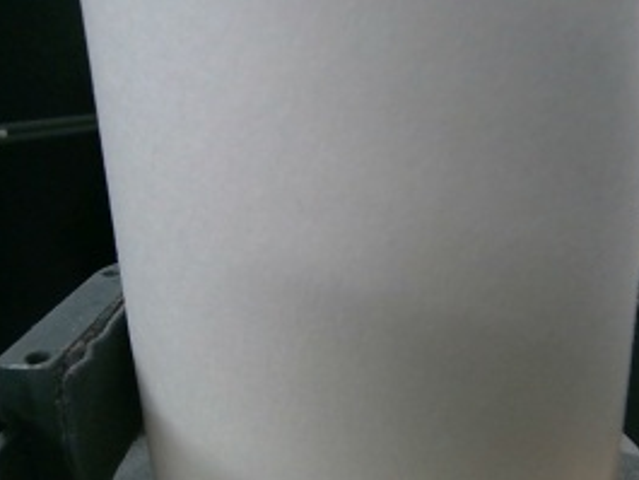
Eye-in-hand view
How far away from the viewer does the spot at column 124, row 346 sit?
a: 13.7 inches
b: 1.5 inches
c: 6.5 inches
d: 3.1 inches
d: 3.1 inches

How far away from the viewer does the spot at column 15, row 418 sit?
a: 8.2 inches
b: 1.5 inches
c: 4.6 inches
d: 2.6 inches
d: 2.6 inches

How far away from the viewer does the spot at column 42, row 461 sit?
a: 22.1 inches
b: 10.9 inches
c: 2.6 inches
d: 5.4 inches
c: 2.6 inches

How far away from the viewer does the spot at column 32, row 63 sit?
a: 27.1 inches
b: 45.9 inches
b: 45.9 inches

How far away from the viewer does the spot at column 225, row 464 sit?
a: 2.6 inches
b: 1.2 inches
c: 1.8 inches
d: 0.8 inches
a: 2.6 inches

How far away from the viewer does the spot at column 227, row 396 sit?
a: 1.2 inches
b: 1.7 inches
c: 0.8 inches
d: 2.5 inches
d: 2.5 inches

